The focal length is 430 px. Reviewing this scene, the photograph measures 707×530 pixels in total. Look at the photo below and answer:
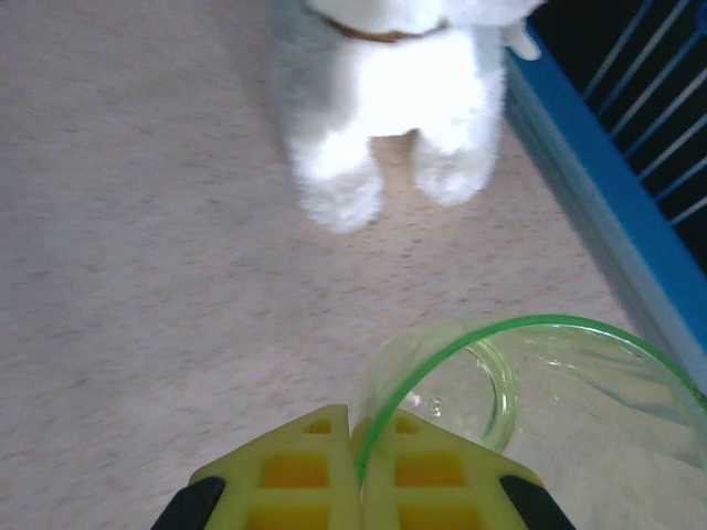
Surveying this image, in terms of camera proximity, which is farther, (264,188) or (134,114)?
(134,114)

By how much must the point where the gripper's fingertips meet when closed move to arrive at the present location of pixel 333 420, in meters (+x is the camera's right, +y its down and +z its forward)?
(-0.006, -0.006, -0.010)

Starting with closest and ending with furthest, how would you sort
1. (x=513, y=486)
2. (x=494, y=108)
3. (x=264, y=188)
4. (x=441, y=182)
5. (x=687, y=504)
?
(x=513, y=486), (x=687, y=504), (x=494, y=108), (x=441, y=182), (x=264, y=188)

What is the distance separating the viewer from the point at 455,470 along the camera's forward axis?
0.223ft

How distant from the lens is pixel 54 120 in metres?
0.317

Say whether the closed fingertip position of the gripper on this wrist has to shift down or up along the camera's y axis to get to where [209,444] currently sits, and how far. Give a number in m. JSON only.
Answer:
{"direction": "down", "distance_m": 0.062}

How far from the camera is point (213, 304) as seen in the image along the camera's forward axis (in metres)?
0.264

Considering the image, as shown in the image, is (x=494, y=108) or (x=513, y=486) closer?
(x=513, y=486)

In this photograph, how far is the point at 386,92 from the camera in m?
0.201

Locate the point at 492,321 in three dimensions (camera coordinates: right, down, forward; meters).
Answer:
(0.080, 0.031, 0.253)

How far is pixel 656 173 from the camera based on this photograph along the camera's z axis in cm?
27.9

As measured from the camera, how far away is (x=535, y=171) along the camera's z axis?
0.947ft

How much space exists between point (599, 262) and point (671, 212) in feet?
0.202

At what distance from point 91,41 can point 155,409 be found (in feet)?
0.978

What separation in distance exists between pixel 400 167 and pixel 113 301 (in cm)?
20.3

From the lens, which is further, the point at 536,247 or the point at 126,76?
the point at 126,76

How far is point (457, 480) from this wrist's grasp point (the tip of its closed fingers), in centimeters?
3.0

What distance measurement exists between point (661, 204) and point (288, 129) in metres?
0.246

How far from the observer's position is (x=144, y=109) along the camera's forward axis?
0.318m

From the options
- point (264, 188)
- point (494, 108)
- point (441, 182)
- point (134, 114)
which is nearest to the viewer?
point (494, 108)

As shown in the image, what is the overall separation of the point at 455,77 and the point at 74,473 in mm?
285

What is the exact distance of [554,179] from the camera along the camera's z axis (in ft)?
0.979

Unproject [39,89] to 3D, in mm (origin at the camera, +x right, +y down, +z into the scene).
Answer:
(-242, -138, 328)

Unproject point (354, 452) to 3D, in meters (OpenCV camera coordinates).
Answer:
(0.000, 0.030, 0.070)

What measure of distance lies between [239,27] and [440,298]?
270 millimetres

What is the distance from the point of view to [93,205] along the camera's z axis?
29.1cm

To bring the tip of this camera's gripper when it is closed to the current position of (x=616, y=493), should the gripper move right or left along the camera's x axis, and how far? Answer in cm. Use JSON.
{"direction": "right", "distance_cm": 7.5}
